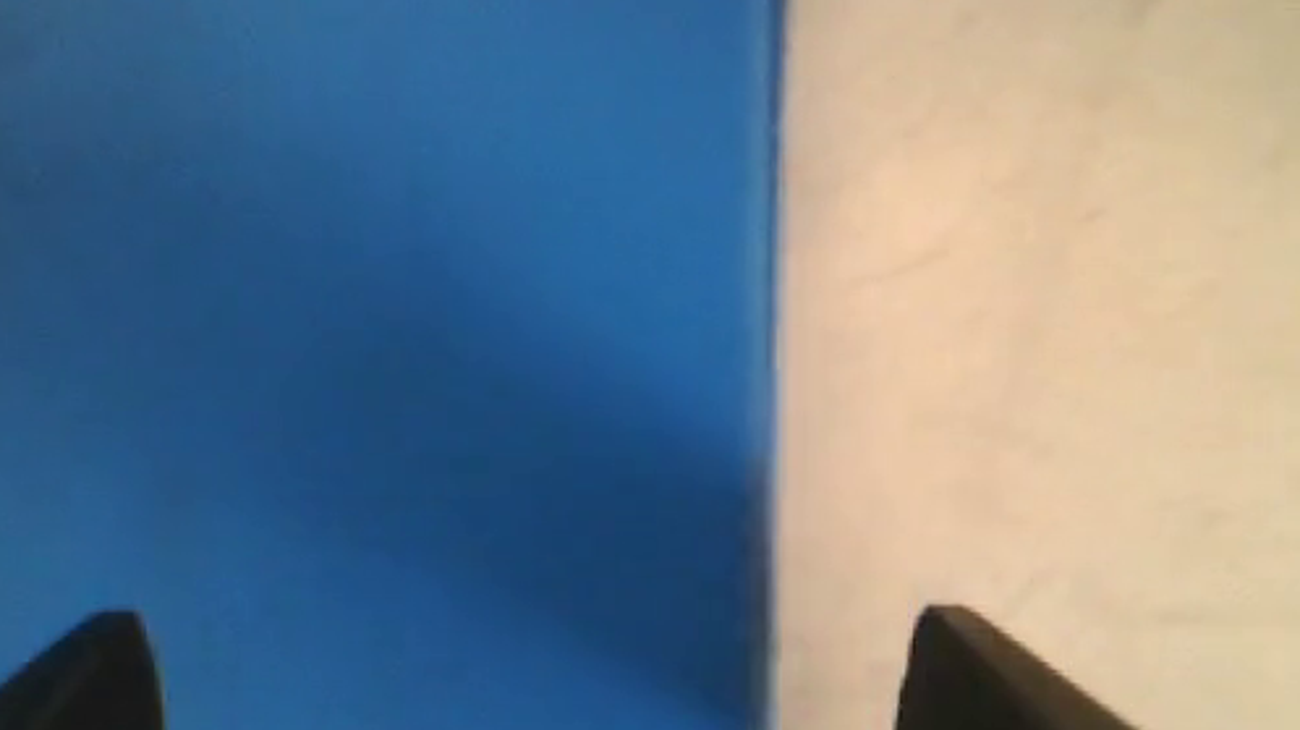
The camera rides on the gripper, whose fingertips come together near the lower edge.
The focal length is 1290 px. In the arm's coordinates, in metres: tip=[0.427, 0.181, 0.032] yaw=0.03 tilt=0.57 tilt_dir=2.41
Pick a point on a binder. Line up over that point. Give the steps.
Binder: at (218, 307)
Where the gripper would land: (630, 643)
Gap right in the picture: about -0.061 m
Gap up in the picture: about 0.039 m
Picture right, in the arm's axes = (cos(yaw), sin(yaw)) = (cos(0.03), sin(0.03)) = (1.000, 0.030)
Picture up, in the arm's axes = (-sin(yaw), cos(yaw)) = (-0.030, 1.000)
Move = gap right * picture right + gap up * picture up = -0.061 * (1.000, 0.030) + 0.039 * (-0.030, 1.000) = (-0.062, 0.037) m
New position = tip + move = (0.427, 0.181) + (-0.062, 0.037) = (0.365, 0.218) m
Length of the move = sqrt((-0.062)^2 + 0.037^2) = 0.072 m
Lined up before the move (within 0.02 m)? 0.072 >= 0.02, so no
